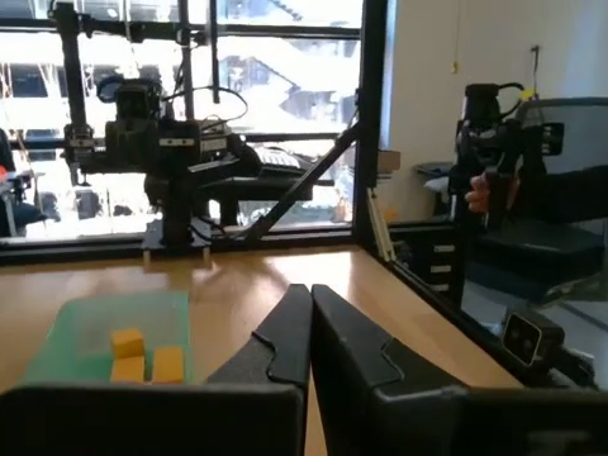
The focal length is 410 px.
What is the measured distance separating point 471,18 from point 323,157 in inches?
125.32

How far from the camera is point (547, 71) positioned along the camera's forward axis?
3.443m

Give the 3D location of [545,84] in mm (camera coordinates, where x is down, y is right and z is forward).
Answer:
(-1165, 1945, 3468)

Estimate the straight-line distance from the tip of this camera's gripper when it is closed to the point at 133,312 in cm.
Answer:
38.5

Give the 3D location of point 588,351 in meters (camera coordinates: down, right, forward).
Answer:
(0.621, 1.422, 2.151)

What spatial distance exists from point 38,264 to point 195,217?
0.940ft

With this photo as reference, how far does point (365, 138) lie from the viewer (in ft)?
2.591

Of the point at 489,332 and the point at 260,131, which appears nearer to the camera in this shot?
the point at 489,332

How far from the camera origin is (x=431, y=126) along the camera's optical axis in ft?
11.292

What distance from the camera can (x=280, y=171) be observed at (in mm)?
1192

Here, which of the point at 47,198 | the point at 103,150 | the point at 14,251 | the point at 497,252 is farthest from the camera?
the point at 47,198

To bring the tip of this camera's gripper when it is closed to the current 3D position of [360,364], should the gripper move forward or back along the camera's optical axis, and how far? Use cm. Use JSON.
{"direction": "back", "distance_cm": 4.5}

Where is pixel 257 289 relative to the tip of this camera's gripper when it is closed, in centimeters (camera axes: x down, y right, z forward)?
(7.2, -7.2, 50.4)

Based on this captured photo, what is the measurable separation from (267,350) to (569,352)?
1.420 ft

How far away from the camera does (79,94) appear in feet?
3.483

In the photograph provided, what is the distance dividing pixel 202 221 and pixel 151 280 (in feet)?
0.637

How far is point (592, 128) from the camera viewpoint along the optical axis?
1726 millimetres

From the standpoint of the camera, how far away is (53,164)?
2.758m

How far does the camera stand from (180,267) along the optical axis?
2.242 feet

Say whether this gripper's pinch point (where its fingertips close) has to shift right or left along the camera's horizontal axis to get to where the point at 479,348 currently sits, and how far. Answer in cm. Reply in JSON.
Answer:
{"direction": "right", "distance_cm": 19.4}

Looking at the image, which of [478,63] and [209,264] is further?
[478,63]

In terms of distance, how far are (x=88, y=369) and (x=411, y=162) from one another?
3353mm

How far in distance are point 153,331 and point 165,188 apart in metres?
0.321

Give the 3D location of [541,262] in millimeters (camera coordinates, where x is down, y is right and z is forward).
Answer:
(121, 816, 1474)

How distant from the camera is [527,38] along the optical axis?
3399 mm

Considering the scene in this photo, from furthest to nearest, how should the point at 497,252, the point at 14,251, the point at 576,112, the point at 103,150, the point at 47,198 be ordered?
the point at 47,198
the point at 576,112
the point at 497,252
the point at 14,251
the point at 103,150
